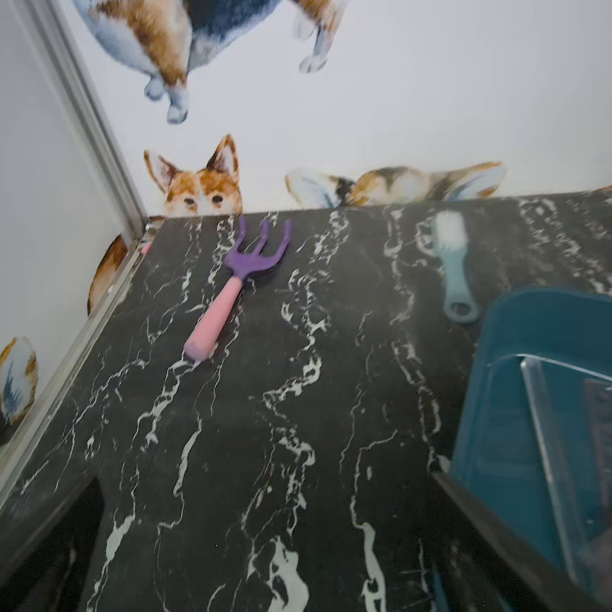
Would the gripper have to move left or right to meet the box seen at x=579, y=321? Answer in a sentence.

The side of the gripper that the box seen at x=579, y=321 is on is the right.

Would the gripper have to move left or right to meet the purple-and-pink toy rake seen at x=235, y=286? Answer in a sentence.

The side of the gripper that the purple-and-pink toy rake seen at x=235, y=286 is on is the left.

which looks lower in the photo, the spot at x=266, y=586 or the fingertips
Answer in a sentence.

In the photo, the spot at x=266, y=586 appears lower than the fingertips.

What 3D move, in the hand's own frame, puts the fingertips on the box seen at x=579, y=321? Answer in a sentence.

Using the gripper's own axes, the move from the fingertips to the box seen at x=579, y=321 is 231 millimetres to the right, 38 millimetres down and 153 millimetres forward.

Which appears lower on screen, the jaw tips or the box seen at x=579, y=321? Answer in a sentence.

The jaw tips are lower in the photo.

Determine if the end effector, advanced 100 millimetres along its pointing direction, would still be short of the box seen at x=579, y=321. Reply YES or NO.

YES.

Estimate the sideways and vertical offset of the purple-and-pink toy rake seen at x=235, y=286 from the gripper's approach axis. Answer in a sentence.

In gripper coordinates, pointing the fingers straight at the purple-and-pink toy rake seen at x=235, y=286 calls for a shift of 31 millimetres to the left and 77 millimetres down.

